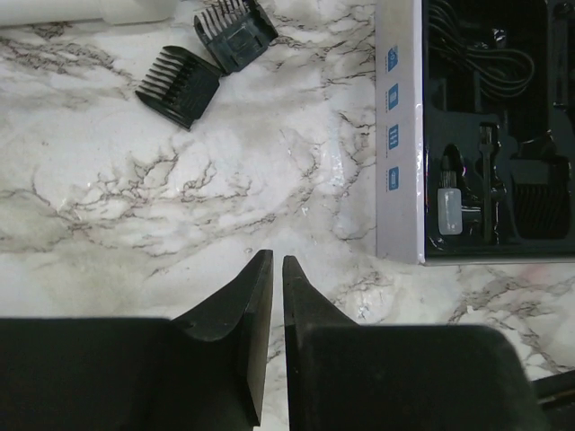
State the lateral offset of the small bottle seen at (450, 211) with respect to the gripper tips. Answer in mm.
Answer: Right: 114 millimetres.
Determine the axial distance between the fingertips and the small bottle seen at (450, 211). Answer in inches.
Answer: Around 2.9 inches.
